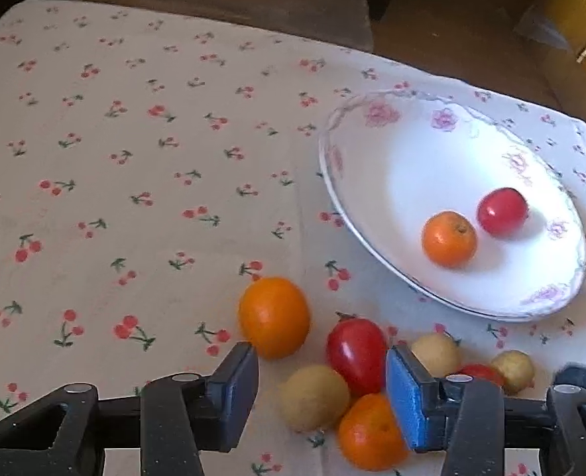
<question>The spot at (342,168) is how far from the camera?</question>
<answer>29.4 cm</answer>
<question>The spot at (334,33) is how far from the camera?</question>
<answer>42.5 cm</answer>
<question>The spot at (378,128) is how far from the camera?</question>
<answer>32.9 cm</answer>
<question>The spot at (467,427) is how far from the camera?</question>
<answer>7.9 cm</answer>
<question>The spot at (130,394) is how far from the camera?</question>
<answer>19.7 cm</answer>
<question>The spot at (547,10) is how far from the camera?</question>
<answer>109.5 cm</answer>
